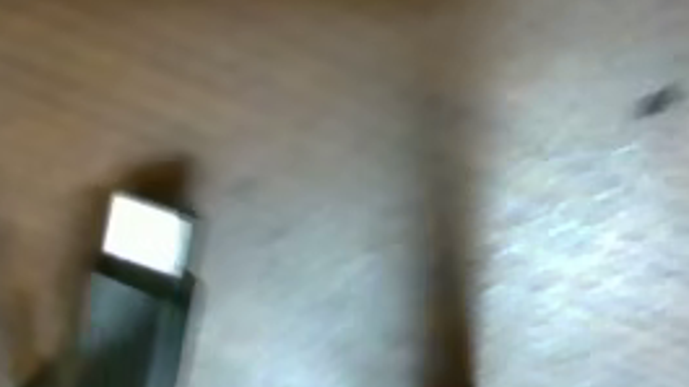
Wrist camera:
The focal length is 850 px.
What is the distance between the camera and the surface at <198, 211> in centimeters? 7.8
What's the distance from my viewpoint to the surface at <315, 97> in centimeters? 7.2
Estimate the distance between the camera and the surface at <565, 180>. In centimeters, please. 7.9
Depth estimate for the surface at <518, 287>, please. In centimeters, please. 8.7
please estimate depth for the surface at <466, 242>
In centimeters, please. 8.3
How far is the surface at <243, 105> from me, looking through this camera in centimeters? 7.1
